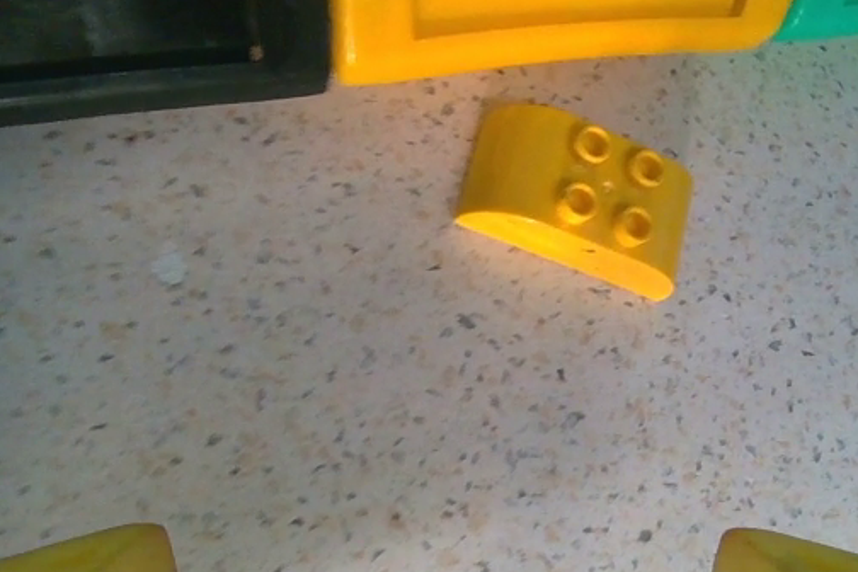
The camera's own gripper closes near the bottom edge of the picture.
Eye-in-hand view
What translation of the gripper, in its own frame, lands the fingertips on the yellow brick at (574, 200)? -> right 3.2 cm, up 2.5 cm, forward 9.2 cm
